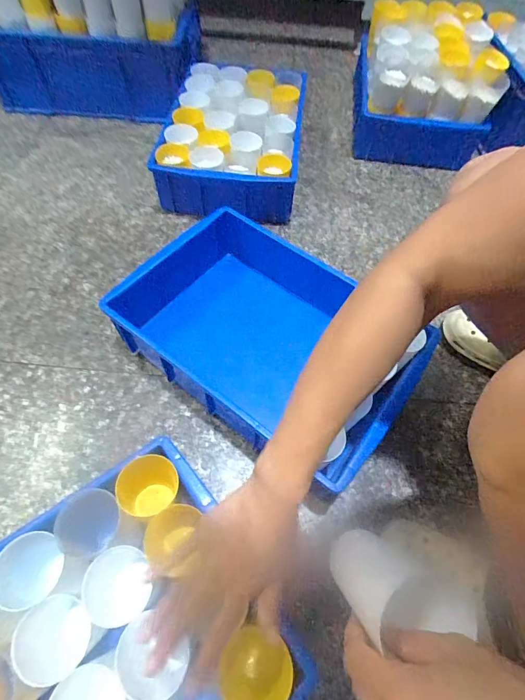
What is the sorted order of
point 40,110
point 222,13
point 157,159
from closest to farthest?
point 157,159 → point 40,110 → point 222,13

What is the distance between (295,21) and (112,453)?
129.6 centimetres

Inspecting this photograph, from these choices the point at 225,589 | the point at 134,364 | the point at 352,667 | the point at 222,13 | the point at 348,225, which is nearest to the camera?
the point at 352,667

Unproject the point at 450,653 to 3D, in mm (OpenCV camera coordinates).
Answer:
(106, 171, 204)

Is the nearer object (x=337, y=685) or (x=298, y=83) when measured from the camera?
(x=337, y=685)

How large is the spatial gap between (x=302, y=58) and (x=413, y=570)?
1.31 meters

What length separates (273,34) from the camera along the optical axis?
114.6 centimetres

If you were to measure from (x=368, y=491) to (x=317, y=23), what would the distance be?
4.179 feet

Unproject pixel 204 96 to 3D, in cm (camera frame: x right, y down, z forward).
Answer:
(-12.2, -53.6, 76.4)

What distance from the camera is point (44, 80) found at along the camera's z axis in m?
0.79

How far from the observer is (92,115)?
85.4cm

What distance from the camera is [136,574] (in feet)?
1.14

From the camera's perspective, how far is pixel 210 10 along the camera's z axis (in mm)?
1033

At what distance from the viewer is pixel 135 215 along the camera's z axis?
0.73m

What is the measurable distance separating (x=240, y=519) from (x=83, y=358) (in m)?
0.39

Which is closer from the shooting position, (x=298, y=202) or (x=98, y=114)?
(x=298, y=202)

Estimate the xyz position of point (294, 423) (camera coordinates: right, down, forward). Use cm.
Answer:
(2.8, 6.4, 31.3)

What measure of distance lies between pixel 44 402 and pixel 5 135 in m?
0.69

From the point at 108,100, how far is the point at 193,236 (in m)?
0.52

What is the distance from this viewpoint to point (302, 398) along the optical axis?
1.020 feet

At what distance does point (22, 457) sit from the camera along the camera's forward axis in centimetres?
49.2

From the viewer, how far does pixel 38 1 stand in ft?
2.26

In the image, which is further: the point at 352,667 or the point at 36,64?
the point at 36,64
